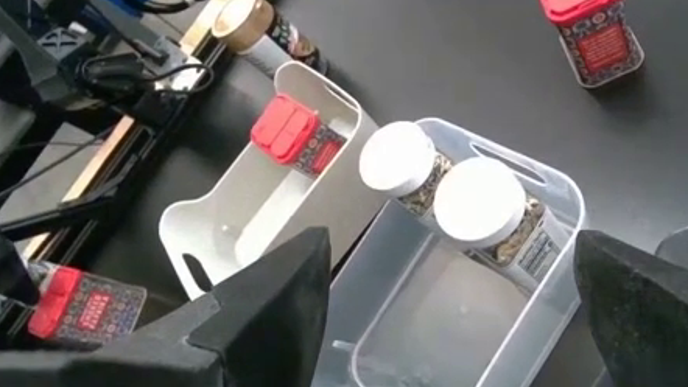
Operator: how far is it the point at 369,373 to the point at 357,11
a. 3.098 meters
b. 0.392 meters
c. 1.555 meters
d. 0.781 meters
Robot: b
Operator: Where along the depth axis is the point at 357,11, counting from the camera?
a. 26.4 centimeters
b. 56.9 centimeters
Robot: b
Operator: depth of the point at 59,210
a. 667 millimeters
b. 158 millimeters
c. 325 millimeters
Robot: a
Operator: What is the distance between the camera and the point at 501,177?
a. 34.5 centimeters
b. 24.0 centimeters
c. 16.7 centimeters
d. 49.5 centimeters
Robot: b
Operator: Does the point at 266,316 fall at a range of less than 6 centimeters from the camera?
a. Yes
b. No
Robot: b
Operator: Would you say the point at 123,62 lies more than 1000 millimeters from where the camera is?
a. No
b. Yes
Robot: a
